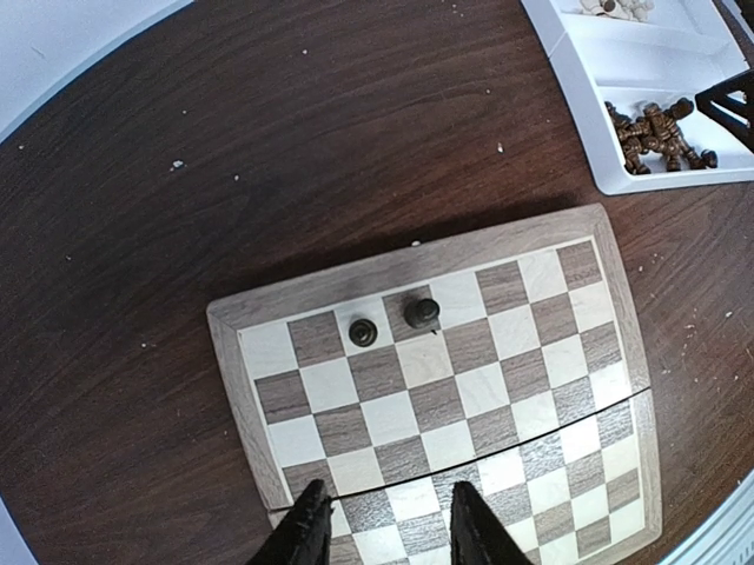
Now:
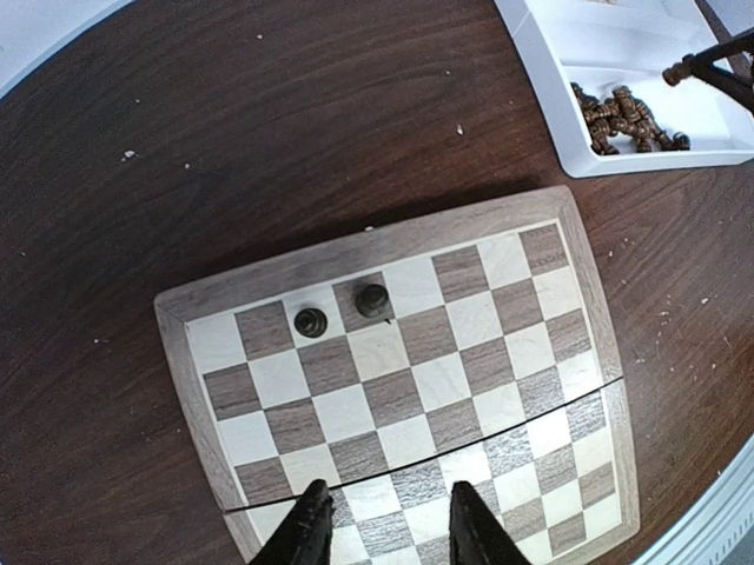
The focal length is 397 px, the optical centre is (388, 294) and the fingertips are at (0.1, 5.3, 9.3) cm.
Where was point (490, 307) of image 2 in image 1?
[529, 320]
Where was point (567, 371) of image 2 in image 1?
[598, 381]
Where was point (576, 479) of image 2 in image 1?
[604, 484]
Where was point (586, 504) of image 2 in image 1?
[612, 508]
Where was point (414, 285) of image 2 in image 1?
[458, 298]
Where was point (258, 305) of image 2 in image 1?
[310, 315]
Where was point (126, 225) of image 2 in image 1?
[175, 234]
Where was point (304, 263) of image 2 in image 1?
[355, 275]
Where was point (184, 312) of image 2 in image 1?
[237, 320]
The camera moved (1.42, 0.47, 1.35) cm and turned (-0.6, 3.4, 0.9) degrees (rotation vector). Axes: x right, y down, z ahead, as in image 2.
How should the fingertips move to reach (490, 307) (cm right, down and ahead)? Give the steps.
Match in image 1: (529, 320)
Lens distortion: too large to triangulate
Depth ≈ 24.0 cm
Right of the camera ≈ 6.3 cm
Down from the camera ≈ 0.9 cm
Offset = (right, down, depth) − fingertips = (6.3, 0.9, 24.0) − (0.1, 5.3, 9.3) = (6.2, -4.4, 14.7) cm
Between the fingers? no
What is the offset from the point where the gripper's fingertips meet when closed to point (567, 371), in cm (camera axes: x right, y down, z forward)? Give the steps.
Match in image 1: (598, 381)
Lens distortion: too large to triangulate
Depth ≈ 24.2 cm
Right of the camera ≈ 11.9 cm
Down from the camera ≈ 5.1 cm
Offset = (right, down, depth) − fingertips = (11.9, 5.1, 24.2) − (0.1, 5.3, 9.3) = (11.8, -0.2, 14.9) cm
Between the fingers? no
